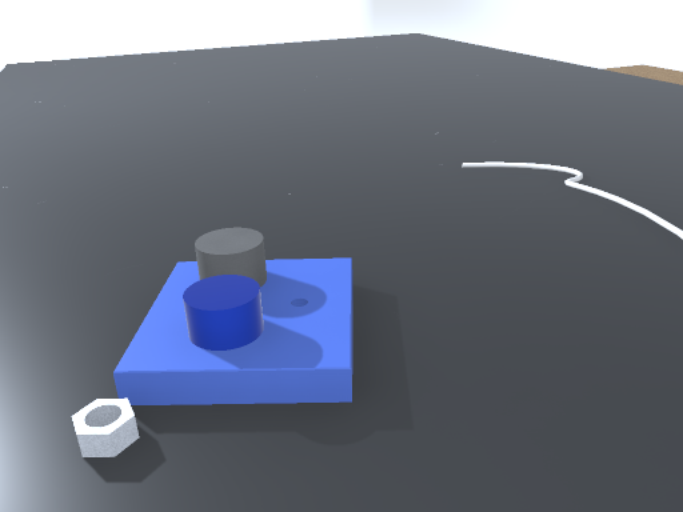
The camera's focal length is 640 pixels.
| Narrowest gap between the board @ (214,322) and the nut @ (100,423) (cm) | 0.9 |
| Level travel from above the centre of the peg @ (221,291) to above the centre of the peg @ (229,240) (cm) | 4.5 |
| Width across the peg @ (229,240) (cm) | 3.1 |
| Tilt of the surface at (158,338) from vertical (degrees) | 90 |
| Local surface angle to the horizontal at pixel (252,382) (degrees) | 90 |
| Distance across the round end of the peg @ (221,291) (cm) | 3.0 |
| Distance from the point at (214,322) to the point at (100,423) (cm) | 5.4 |
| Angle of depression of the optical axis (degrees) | 25 |
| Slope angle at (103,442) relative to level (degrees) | 90 |
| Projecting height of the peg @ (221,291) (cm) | 1.8 |
